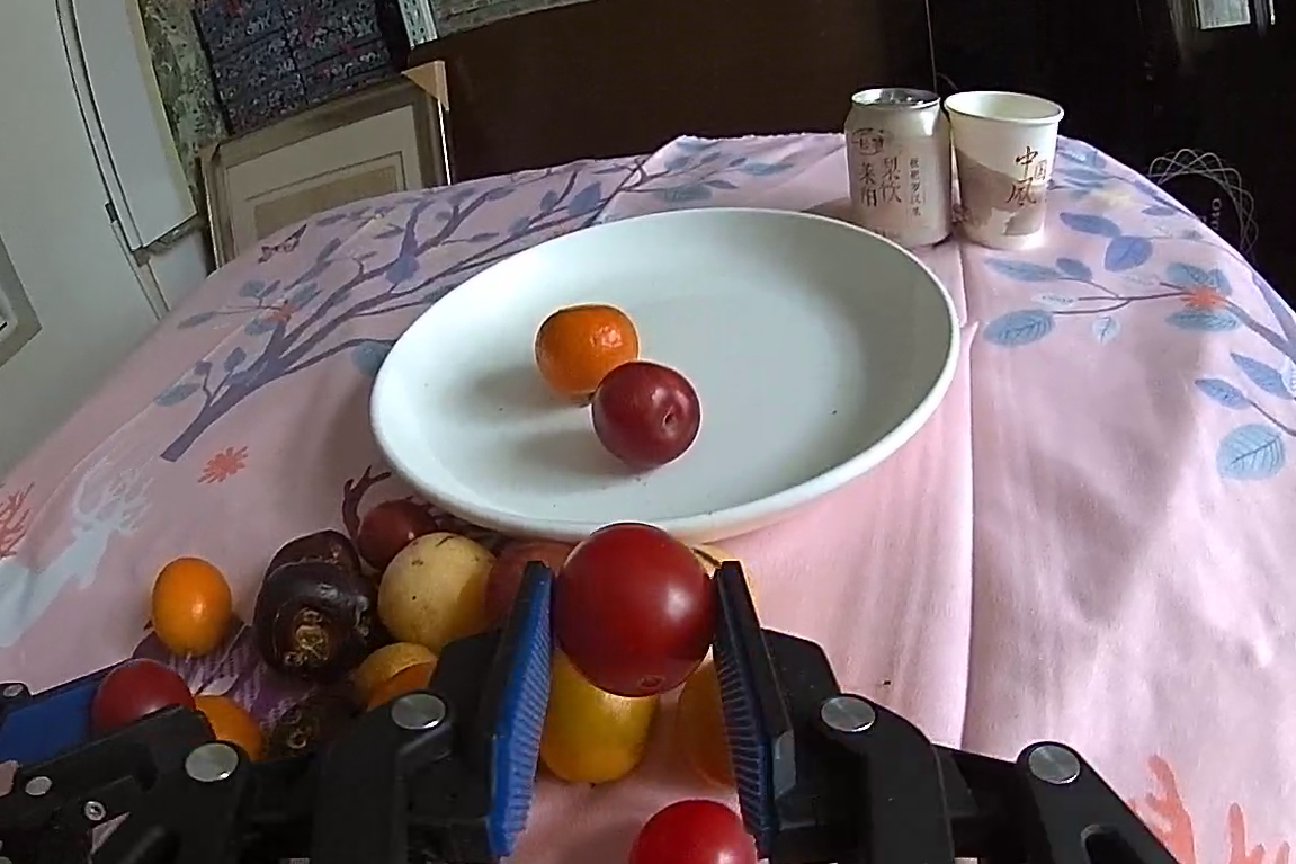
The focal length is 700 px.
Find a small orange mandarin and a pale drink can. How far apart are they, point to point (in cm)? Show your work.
Small orange mandarin: at (587, 347), depth ≈ 28.7 cm
Pale drink can: at (900, 165), depth ≈ 35.7 cm
Offset across the image ≈ 20.4 cm
Depth offset = 35.7 - 28.7 = 7.0 cm
Distance = √(offset across the image² + depth offset²) = √(20.4² + 7.0²) = 21.6 cm
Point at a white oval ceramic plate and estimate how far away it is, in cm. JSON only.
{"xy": [857, 317], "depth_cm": 31.7}
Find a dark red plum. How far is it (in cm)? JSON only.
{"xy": [646, 415], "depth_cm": 24.4}
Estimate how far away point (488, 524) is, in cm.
21.3
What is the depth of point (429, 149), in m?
1.185
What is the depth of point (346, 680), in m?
0.210
